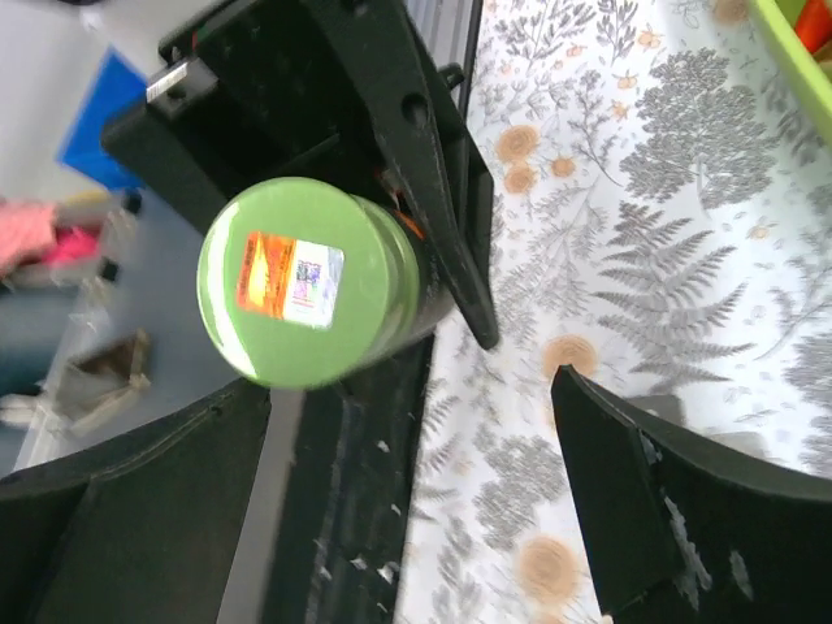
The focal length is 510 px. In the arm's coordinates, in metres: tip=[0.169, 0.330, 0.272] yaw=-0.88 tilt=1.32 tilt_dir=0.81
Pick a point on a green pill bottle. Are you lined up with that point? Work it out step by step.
Green pill bottle: at (319, 282)
Spot straight below the gripper: (411, 383)
Offset right in the image ~ -0.003 m
Offset up in the image ~ 0.012 m
Image right, in the arm's axes = (cos(yaw), sin(yaw)) = (cos(-0.88), sin(-0.88)) = (0.637, -0.771)
Image up, in the arm's axes = (-sin(yaw), cos(yaw)) = (0.771, 0.637)
Move = offset right * image right + offset up * image up = -0.003 * (0.637, -0.771) + 0.012 * (0.771, 0.637) = (0.007, 0.010) m
Goal = tip + move = (0.169, 0.330) + (0.007, 0.010) = (0.176, 0.340) m
Length of the move = sqrt(0.007**2 + 0.010**2) = 0.012 m
Lined up (within 0.02 m)? 0.012 < 0.02, so yes
